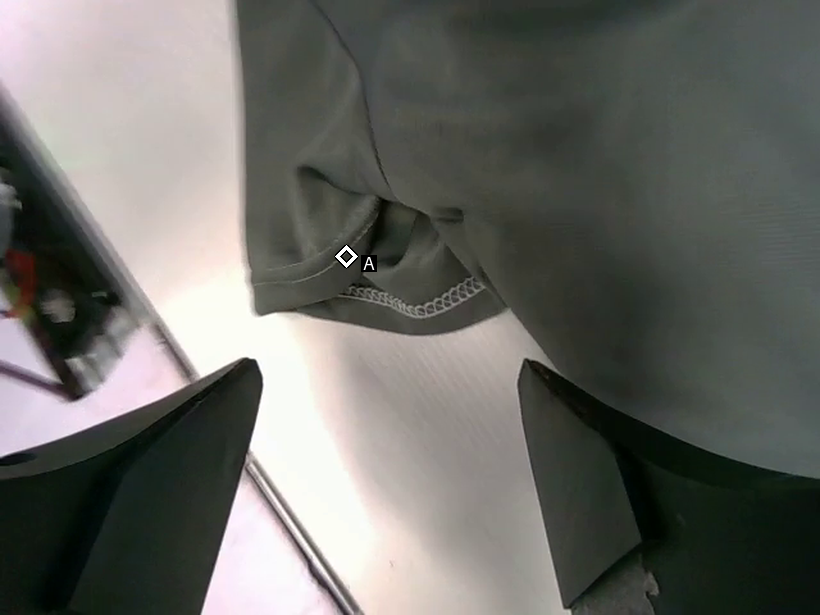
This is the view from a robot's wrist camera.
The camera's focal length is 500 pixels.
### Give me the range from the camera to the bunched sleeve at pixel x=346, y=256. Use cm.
approximately 18.2cm

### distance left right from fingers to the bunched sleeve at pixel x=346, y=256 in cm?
left by 1.7cm

